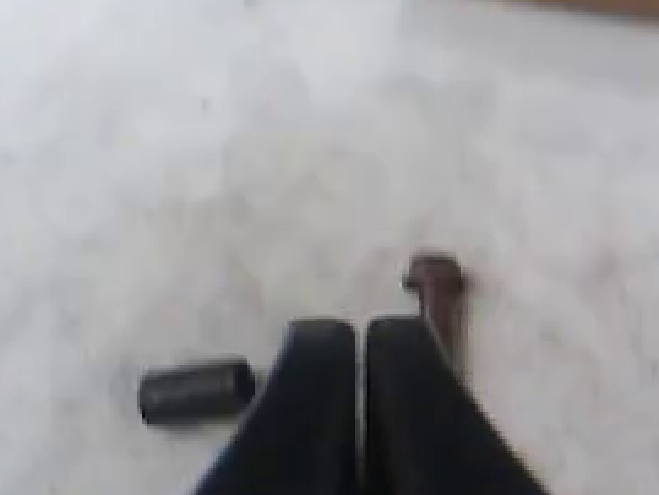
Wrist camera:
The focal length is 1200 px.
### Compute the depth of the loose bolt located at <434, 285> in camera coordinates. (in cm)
37.6 cm

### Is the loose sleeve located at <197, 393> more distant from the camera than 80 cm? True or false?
false

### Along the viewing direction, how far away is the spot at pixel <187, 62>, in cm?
48.2 cm

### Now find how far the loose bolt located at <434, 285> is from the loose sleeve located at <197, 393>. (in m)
0.083 m

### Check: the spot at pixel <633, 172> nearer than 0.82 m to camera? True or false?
true

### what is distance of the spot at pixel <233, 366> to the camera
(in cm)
39.1 cm

